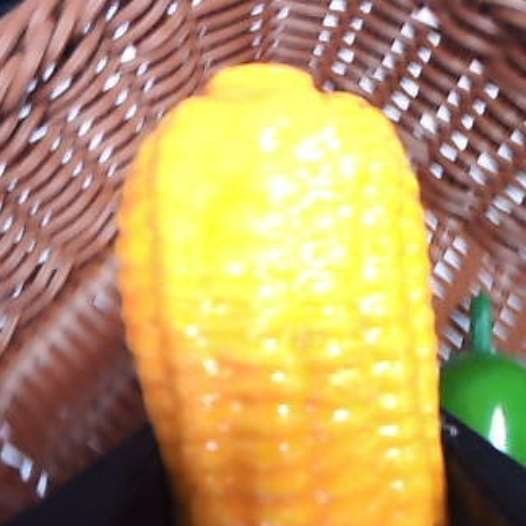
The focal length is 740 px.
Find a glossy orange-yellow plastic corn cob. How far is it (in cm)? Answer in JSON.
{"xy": [276, 267], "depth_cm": 9.2}
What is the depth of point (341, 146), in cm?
9.6
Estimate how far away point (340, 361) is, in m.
0.095
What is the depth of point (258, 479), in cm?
9.7
